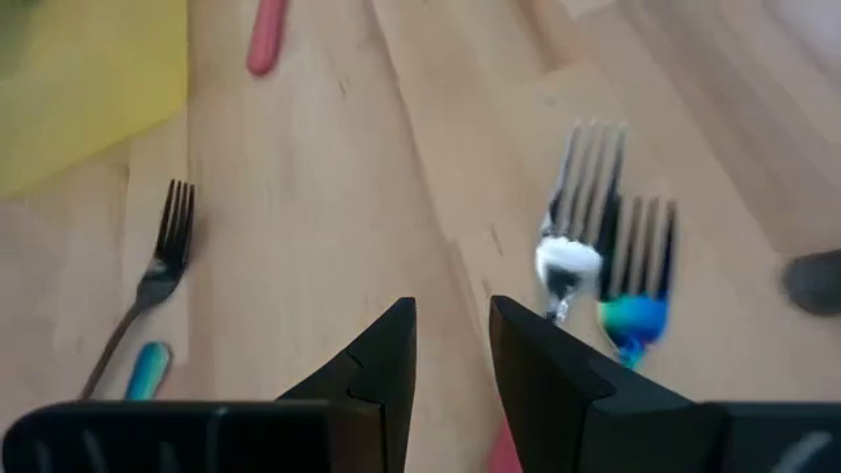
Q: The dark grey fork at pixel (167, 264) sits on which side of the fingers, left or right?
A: Left
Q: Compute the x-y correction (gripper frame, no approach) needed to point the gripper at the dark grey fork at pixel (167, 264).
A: 14.4 cm to the left / 3.7 cm down
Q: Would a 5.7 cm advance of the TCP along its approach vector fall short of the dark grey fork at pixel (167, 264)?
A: Yep
